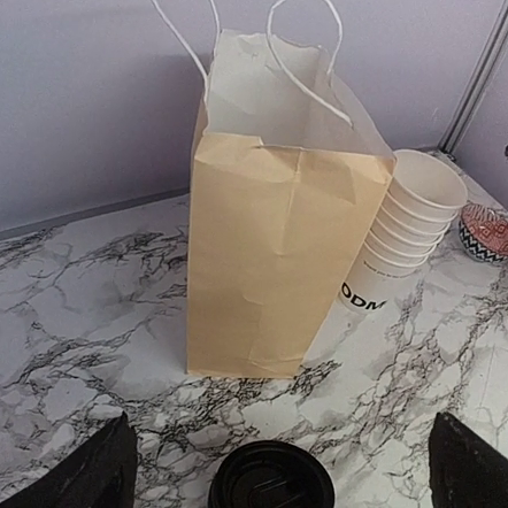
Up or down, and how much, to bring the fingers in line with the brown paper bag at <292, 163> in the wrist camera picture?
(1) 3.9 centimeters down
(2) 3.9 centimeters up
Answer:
(2)
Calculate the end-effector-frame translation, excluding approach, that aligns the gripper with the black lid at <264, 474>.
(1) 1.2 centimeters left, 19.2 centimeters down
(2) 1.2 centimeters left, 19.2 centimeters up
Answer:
(1)
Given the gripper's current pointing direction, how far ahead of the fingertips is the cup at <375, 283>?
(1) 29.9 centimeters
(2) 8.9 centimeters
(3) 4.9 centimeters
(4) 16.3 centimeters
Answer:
(1)
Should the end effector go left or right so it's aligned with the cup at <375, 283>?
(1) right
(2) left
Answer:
(1)
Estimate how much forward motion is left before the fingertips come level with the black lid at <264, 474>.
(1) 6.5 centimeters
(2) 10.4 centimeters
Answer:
(2)
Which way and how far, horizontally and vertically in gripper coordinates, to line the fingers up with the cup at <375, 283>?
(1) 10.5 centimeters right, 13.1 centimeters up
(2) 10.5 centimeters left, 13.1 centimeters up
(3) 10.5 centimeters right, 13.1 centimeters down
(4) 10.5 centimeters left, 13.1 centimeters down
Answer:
(3)
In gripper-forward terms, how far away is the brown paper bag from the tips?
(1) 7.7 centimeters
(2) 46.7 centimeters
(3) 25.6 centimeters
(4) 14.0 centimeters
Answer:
(4)
